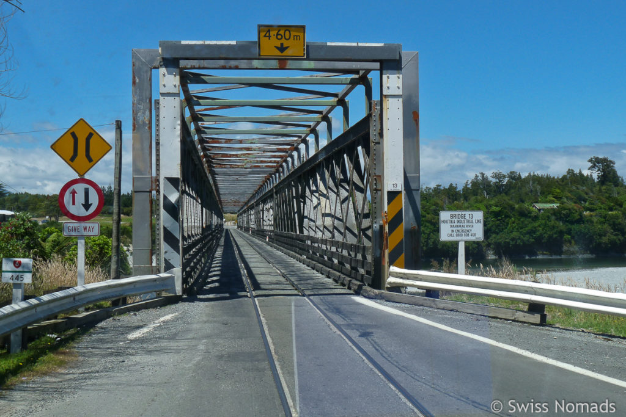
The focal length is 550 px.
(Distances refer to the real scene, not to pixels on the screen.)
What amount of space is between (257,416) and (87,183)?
5.72 meters

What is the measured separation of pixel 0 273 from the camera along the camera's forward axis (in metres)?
12.0

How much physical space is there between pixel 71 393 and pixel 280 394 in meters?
1.85

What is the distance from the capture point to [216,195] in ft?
167

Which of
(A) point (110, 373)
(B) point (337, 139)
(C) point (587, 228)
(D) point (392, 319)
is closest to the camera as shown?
(A) point (110, 373)

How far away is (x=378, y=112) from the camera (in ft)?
36.6

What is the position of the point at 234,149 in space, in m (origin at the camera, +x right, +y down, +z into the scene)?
(-3.95, -2.98, 27.50)

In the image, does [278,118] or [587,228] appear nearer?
[278,118]

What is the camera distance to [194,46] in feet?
35.4

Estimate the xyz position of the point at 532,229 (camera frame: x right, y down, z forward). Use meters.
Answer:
(22.15, 2.10, 55.31)

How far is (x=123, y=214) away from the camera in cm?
6322

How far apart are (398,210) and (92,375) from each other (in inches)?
277

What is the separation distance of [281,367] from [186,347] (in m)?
1.64

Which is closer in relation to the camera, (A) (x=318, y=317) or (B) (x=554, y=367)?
(B) (x=554, y=367)

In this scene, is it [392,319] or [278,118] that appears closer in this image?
[392,319]

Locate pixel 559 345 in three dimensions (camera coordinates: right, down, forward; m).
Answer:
(2.90, 1.62, 6.44)

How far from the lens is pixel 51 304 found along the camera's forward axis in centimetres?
691

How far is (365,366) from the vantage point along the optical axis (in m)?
5.56

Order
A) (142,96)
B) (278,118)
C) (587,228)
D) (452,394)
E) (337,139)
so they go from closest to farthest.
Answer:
(452,394)
(142,96)
(337,139)
(278,118)
(587,228)

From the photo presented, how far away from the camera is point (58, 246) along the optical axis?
58.5 feet

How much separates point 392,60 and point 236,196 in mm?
56403

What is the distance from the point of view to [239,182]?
47188 millimetres

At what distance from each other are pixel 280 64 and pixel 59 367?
24.1 ft
